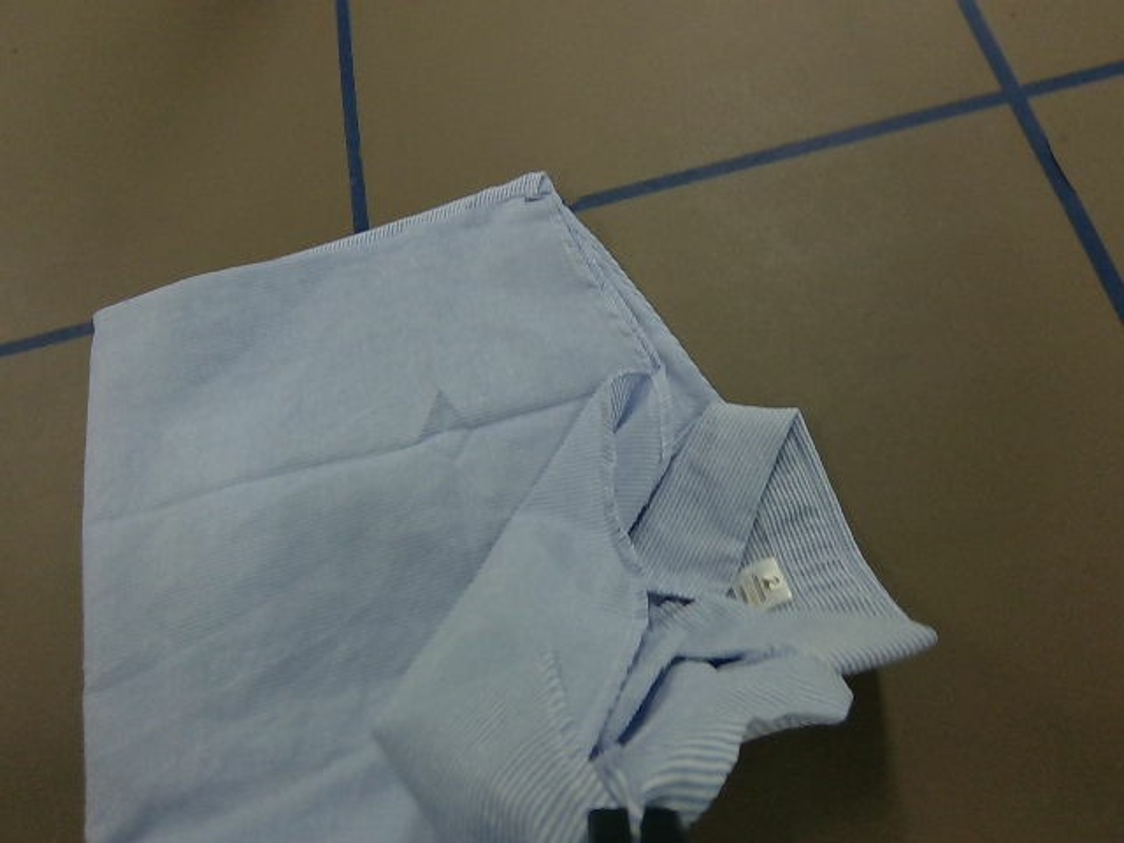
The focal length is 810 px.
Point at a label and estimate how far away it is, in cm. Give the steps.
Location: (763, 587)
Edges: (739, 595), (783, 577)
Span in pixels = √((783 − 739)² + (595 − 577)²) = 48 px
Real span ≈ 2.2 cm
Distance from the camera = focal length × real span ÷ span in pixels = 810 × 2.2 ÷ 48 = 37.1 cm
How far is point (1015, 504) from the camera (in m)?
0.377
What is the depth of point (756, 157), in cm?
47.8
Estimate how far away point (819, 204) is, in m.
0.458
